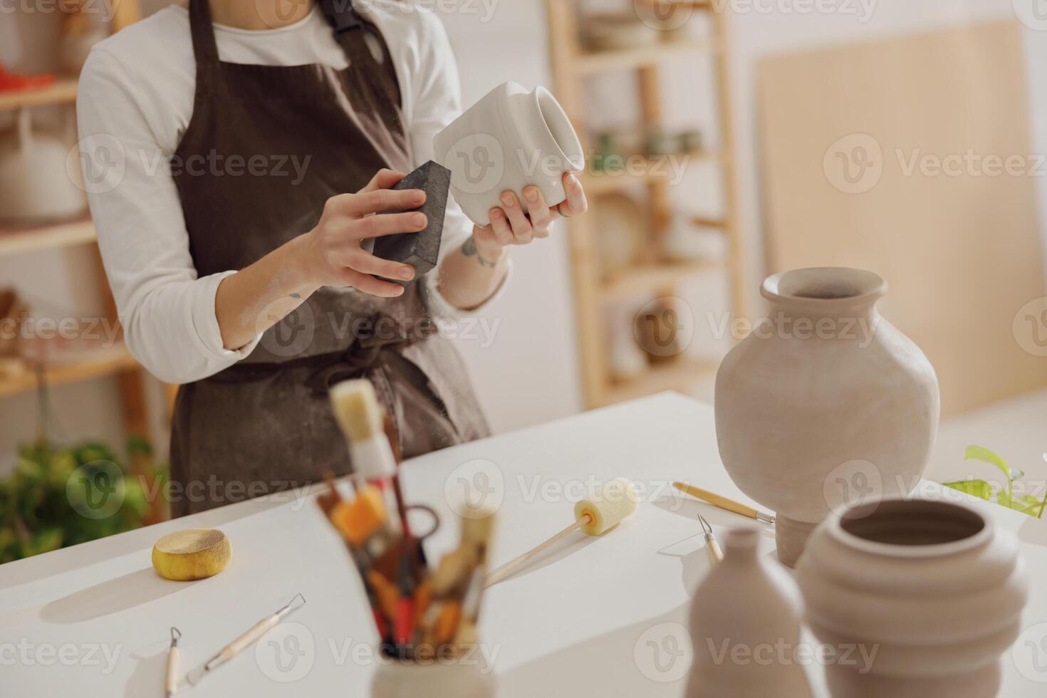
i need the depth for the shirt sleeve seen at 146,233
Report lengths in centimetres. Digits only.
166.0
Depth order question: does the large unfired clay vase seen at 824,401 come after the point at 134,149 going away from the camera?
no
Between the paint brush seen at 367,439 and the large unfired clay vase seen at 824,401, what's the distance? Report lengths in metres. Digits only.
0.415
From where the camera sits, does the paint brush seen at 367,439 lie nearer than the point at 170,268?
yes
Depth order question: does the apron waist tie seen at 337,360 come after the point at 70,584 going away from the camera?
yes
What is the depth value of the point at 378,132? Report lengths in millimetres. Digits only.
1817
